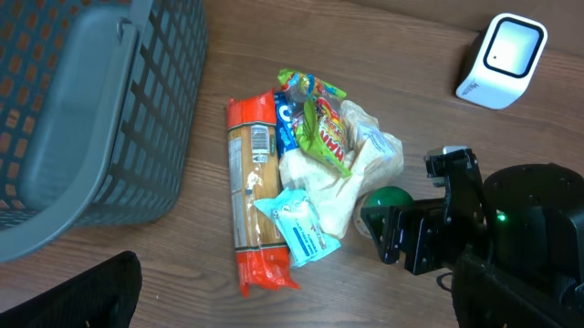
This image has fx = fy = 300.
Check: the candy bag at x=313, y=96 lies to the left of the end effector? True or false?
=> false
Robot hand: nearer to the packet at x=290, y=210 or to the grey basket at x=122, y=50?
=> Go with the grey basket.
